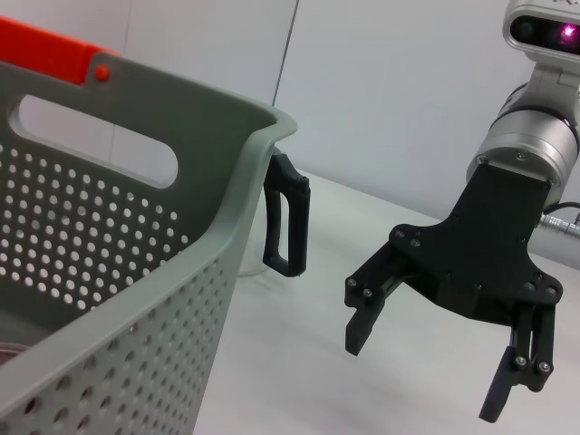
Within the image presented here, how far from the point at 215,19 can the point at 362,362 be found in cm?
44.4

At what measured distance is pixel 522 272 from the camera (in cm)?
31.6

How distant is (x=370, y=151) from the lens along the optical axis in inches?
34.02

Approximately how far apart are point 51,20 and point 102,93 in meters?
0.190

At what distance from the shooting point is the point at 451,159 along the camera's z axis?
83.1cm

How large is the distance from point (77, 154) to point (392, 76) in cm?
59.5

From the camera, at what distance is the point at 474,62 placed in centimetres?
78.1

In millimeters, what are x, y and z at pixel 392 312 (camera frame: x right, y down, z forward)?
(103, 86, 523)

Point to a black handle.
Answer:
(285,213)

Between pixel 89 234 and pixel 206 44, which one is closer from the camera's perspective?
pixel 89 234

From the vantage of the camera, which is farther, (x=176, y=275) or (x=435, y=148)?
(x=435, y=148)

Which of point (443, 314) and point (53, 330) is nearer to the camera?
point (53, 330)

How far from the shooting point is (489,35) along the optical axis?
2.510ft

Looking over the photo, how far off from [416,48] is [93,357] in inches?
29.46

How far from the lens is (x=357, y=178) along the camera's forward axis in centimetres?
88.4

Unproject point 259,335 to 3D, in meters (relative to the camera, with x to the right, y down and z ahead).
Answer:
(-0.019, 0.090, 0.434)

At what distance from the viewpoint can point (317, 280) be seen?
545mm

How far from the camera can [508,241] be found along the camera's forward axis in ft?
1.067
